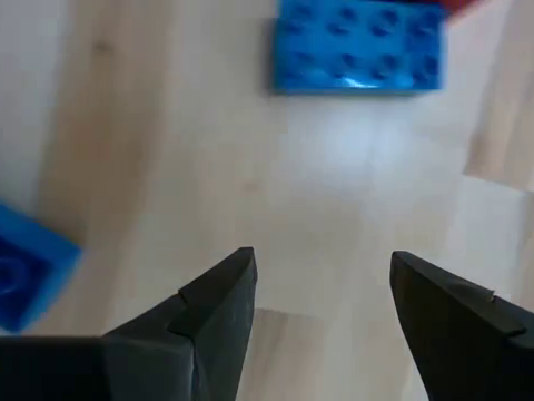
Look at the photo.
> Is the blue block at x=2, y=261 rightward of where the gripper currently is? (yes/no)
No.
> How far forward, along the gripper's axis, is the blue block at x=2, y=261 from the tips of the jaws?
I'd say 1.3cm.
